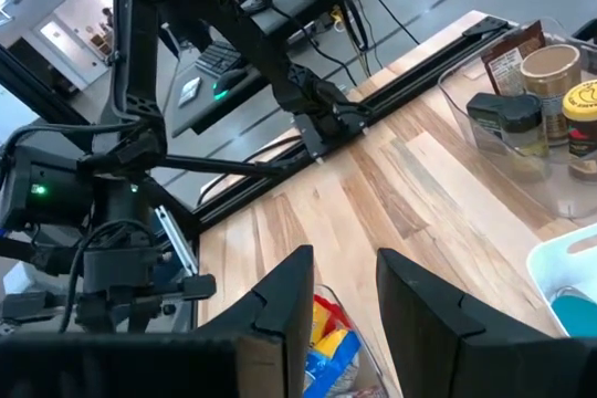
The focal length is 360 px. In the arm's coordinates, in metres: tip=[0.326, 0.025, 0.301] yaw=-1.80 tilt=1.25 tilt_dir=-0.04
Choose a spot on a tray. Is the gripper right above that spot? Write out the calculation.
Tray: pixel (574, 198)
Where the gripper would land: below the picture
Offset right in the picture ≈ 0.158 m
Offset up in the picture ≈ 0.234 m
Picture right, in the arm's axes = (cos(yaw), sin(yaw)) = (cos(-1.80), sin(-1.80)) = (-0.227, -0.974)
Picture up, in the arm's axes = (-sin(yaw), cos(yaw)) = (0.974, -0.227)
Move = offset right × picture right + offset up × picture up = 0.158 × (-0.227, -0.974) + 0.234 × (0.974, -0.227) = (0.192, -0.207) m
Target = tip + move = (0.326, 0.025) + (0.192, -0.207) = (0.518, -0.182) m
Length of the move = √(0.192² + (-0.207)²) = 0.282 m
Lined up (within 0.02 m)? 0.282 ≥ 0.02, so no
